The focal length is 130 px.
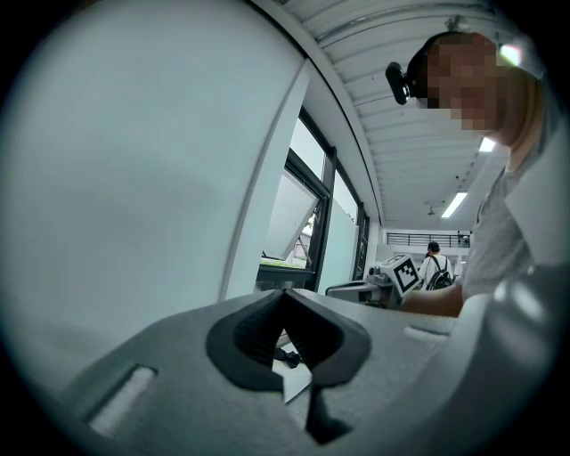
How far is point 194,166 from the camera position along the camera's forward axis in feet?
0.884

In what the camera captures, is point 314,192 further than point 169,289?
Yes

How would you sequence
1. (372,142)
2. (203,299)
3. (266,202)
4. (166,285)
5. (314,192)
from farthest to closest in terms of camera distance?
1. (372,142)
2. (314,192)
3. (266,202)
4. (203,299)
5. (166,285)

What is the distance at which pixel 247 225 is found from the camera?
36.8 centimetres

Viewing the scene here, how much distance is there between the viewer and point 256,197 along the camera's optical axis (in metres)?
0.390

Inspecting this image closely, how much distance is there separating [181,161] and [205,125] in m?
0.124

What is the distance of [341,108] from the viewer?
3.490ft

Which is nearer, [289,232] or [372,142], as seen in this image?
[289,232]

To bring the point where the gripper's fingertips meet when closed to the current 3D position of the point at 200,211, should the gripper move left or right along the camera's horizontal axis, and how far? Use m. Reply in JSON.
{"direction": "left", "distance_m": 0.211}

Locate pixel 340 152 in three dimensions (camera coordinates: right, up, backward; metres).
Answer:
(0.734, 0.968, -1.609)

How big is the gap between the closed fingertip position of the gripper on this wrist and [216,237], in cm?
28.0

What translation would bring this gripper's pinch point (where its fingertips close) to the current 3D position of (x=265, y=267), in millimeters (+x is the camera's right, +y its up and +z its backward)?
(-131, -210, -680)

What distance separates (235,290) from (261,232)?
7.34 inches

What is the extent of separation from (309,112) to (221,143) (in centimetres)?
133.7

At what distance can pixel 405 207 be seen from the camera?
111.26 inches

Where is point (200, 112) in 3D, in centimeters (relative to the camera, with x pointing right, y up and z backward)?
(-22.6, 29.7, -25.8)

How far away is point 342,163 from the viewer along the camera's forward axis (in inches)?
70.66

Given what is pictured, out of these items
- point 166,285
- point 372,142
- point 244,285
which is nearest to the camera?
point 166,285

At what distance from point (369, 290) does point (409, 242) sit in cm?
819.7

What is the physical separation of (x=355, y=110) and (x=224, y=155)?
162.5cm

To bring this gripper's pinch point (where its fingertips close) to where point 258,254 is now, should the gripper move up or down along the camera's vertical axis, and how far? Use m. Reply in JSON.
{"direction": "down", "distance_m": 0.037}

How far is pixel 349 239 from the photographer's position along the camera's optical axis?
7.149 feet

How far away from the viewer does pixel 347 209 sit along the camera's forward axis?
2.233 meters

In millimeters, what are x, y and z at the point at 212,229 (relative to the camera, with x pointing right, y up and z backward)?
(-184, -12, -312)

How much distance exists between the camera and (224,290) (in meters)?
0.320

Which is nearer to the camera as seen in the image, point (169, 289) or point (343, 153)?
point (169, 289)

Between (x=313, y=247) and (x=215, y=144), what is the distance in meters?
1.161
